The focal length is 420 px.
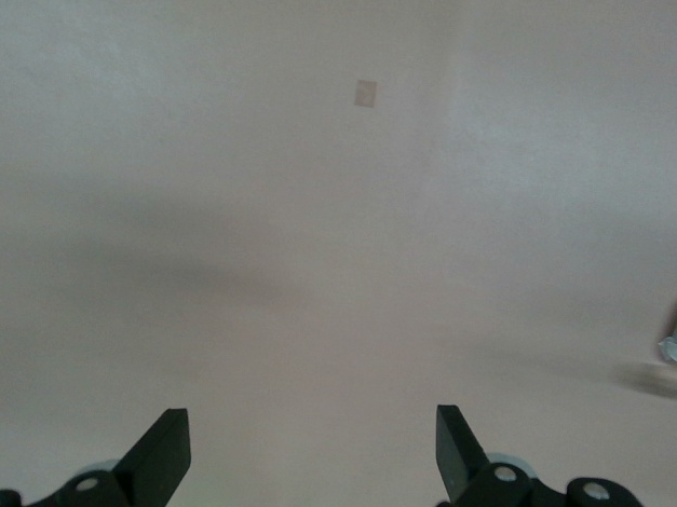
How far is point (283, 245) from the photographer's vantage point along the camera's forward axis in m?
0.53

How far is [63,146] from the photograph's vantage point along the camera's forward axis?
1.652ft

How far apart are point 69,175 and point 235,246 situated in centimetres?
21.9

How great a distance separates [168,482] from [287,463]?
0.52m

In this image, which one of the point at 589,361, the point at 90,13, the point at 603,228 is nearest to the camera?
the point at 90,13

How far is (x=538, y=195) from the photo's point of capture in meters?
0.52

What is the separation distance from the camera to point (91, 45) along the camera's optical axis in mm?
481

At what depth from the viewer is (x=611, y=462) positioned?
595mm

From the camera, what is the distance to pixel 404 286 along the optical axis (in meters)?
0.54

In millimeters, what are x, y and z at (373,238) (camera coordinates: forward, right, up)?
(529, 44, 18)

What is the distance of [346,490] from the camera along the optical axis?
23.72 inches

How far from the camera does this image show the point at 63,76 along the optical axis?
48.8cm

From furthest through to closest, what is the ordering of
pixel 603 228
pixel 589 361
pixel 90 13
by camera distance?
pixel 589 361 > pixel 603 228 > pixel 90 13

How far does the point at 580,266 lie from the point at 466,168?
0.656 feet

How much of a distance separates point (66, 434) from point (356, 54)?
63.8 cm

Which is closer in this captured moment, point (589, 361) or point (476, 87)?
point (476, 87)

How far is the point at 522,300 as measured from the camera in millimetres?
546

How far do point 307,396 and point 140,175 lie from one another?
35.8 centimetres

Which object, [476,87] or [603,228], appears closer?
[476,87]

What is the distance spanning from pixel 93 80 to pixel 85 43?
0.130 ft

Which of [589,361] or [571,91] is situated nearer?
[571,91]

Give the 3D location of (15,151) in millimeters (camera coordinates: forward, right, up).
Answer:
(504, -390, 123)

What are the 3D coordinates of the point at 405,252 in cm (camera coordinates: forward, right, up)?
(53.2, 8.5, 0.1)
